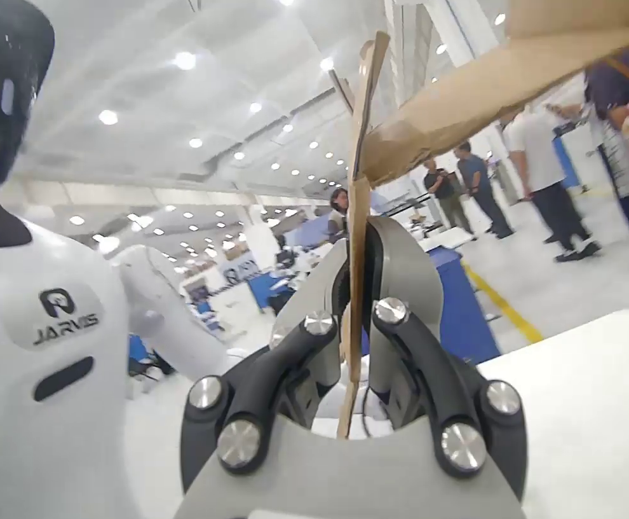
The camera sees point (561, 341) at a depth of 65.0 centimetres.
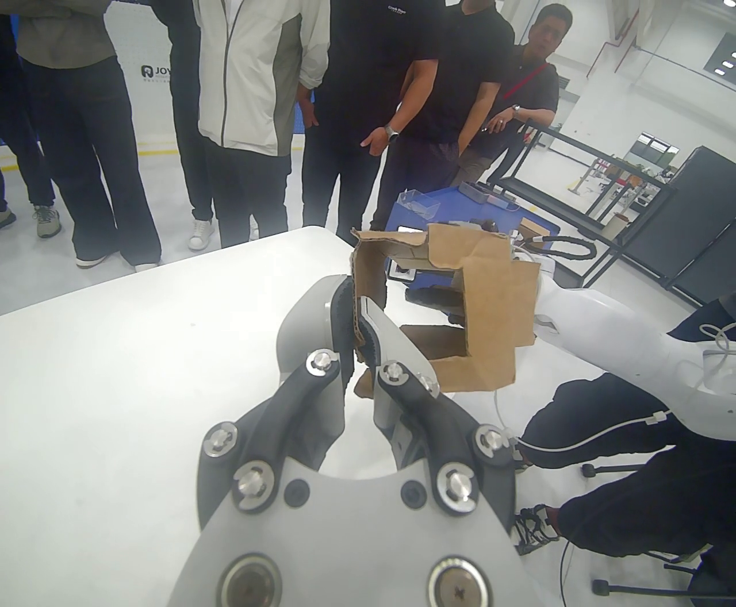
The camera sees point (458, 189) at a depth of 105.9 centimetres.
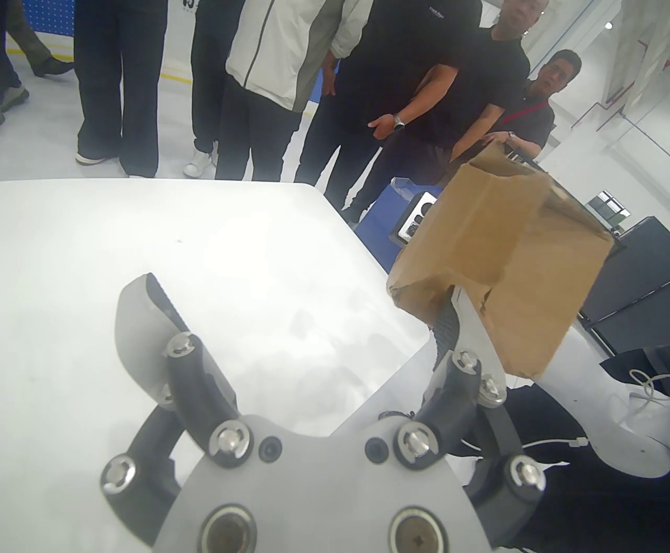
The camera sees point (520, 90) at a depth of 113.4 centimetres.
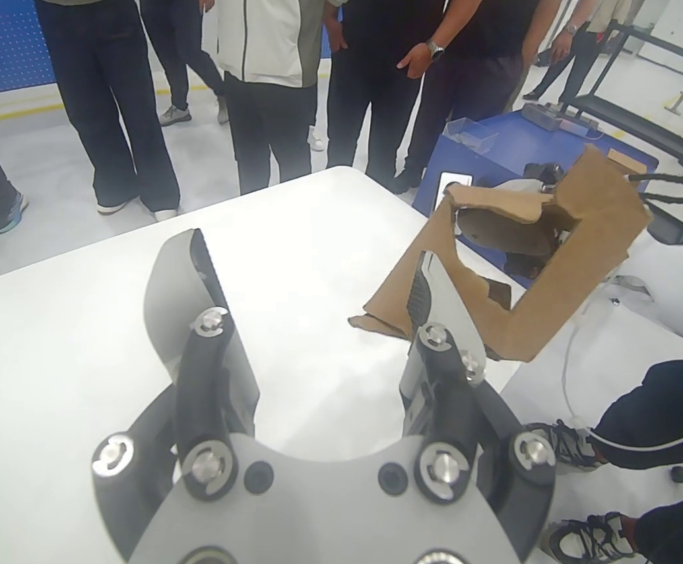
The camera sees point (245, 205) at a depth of 65.5 centimetres.
